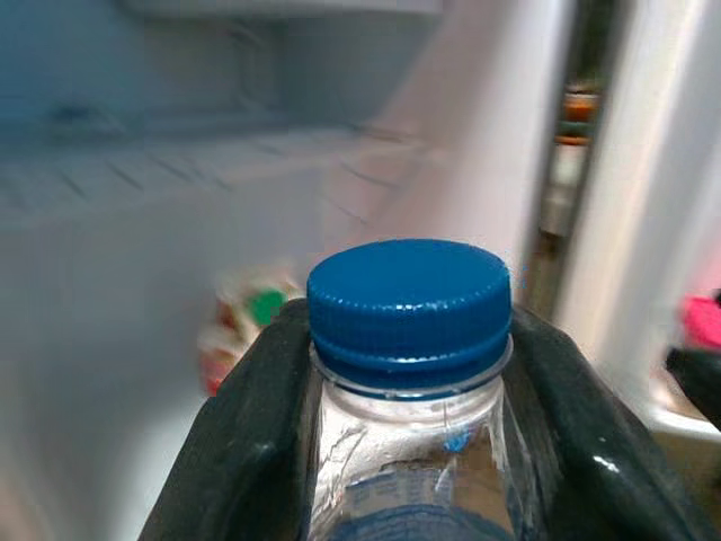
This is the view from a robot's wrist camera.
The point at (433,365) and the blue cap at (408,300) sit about 0.01 meters from each other.
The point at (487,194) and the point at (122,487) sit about 0.34 meters from each other.
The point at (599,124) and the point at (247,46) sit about 0.37 meters from each other.
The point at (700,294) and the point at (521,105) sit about 0.18 meters from each other.
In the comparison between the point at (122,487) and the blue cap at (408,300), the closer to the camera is the blue cap at (408,300).
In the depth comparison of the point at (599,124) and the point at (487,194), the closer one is the point at (599,124).
